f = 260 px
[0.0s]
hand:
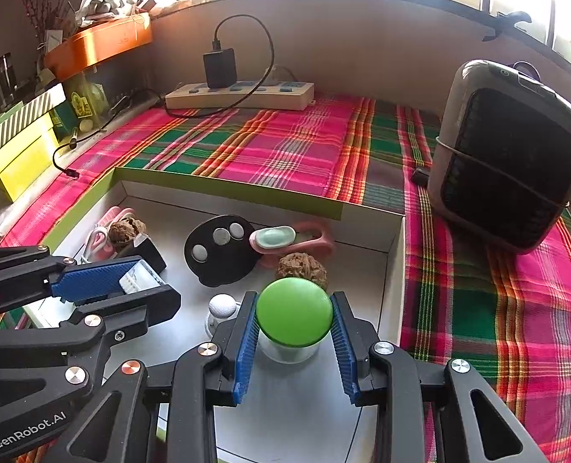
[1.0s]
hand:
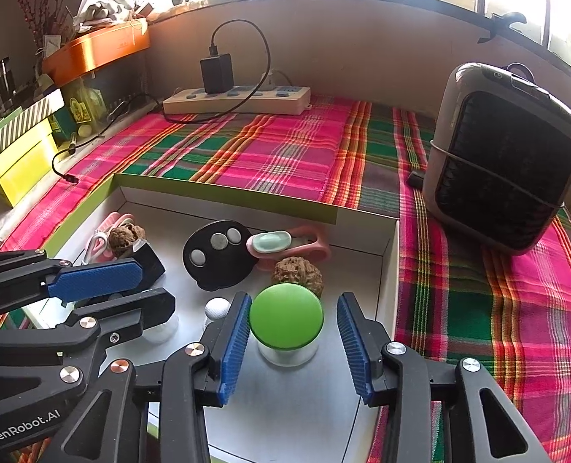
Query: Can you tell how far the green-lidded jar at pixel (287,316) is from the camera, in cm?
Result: 10.6 cm.
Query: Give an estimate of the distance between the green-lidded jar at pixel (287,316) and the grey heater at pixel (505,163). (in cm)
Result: 16.6 cm.
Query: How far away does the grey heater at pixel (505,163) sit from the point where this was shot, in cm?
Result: 12.1 cm.
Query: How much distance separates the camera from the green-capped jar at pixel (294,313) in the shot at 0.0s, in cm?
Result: 10.6 cm.
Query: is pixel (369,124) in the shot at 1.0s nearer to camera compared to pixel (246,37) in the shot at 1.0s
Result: Yes.
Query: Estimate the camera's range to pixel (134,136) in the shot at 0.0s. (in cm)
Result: 33.0 cm.
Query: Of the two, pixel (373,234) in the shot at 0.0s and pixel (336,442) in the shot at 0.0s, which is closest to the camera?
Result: Pixel (336,442) in the shot at 0.0s.
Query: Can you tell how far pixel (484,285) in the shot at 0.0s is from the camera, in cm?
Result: 14.2 cm.
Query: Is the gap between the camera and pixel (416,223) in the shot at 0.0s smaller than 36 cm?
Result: Yes.
